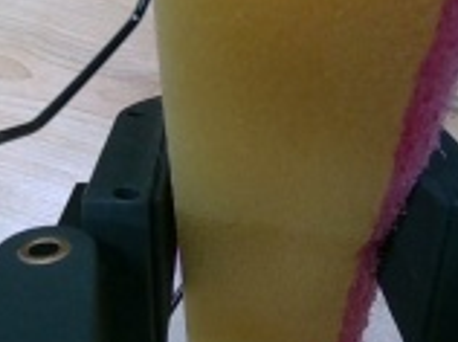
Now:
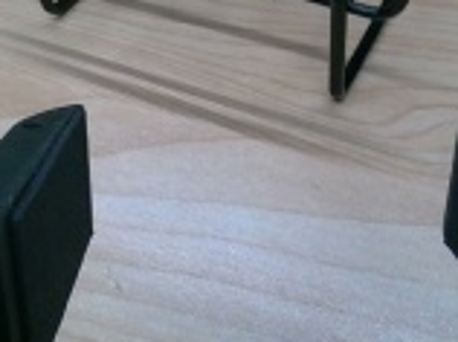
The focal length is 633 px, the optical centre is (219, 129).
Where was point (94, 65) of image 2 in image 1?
out of view
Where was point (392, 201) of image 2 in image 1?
out of view
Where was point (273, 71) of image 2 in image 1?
out of view
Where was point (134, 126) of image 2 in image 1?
out of view
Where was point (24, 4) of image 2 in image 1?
out of view
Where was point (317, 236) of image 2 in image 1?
out of view
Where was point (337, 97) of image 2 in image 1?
out of view
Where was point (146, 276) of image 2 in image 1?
out of view
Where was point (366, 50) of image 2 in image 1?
out of view
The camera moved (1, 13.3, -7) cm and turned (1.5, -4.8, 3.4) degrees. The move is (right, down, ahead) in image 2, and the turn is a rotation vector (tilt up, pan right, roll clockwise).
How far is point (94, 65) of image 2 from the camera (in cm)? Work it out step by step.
Same point in image 1: out of view, so can't triangulate
Depth by eye: about 20.7 cm
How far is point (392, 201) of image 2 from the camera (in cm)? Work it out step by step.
Same point in image 1: out of view, so can't triangulate
Depth by eye: about 15.9 cm
